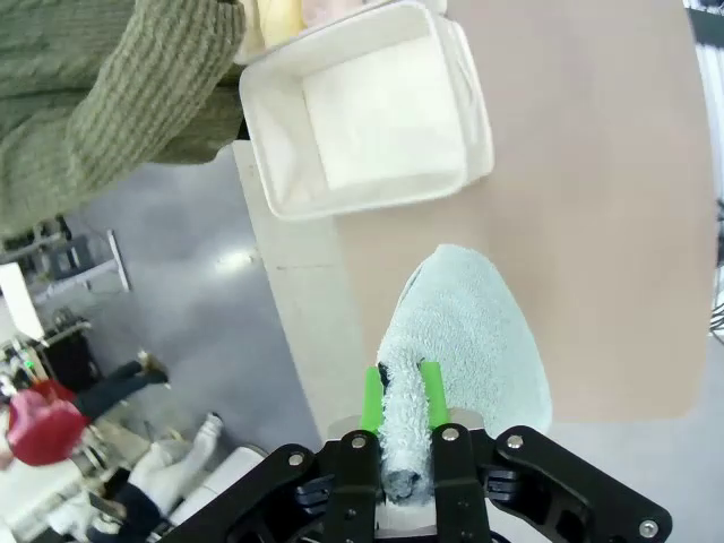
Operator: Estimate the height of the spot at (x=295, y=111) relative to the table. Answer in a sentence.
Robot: Relative to the table, the height of the spot at (x=295, y=111) is 4.3 cm.
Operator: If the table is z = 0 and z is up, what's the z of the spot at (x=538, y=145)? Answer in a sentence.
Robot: Measured up from the table, the spot at (x=538, y=145) is at 0.0 cm.
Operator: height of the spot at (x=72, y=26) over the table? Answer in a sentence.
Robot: Relative to the table, the height of the spot at (x=72, y=26) is 31.4 cm.
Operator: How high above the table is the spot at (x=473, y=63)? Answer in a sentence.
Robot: The spot at (x=473, y=63) is 0.0 cm above the table.
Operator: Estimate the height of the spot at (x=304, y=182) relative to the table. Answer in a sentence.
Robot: The spot at (x=304, y=182) is 7.1 cm above the table.
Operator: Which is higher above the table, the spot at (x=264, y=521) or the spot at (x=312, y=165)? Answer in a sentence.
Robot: Of the spot at (x=264, y=521) and the spot at (x=312, y=165), the spot at (x=264, y=521) is higher.
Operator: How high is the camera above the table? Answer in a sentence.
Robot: The lens's height over the table is 56.7 cm.
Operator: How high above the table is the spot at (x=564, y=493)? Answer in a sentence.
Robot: Relative to the table, the height of the spot at (x=564, y=493) is 49.7 cm.
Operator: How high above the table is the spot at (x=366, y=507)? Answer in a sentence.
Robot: Relative to the table, the height of the spot at (x=366, y=507) is 51.8 cm.
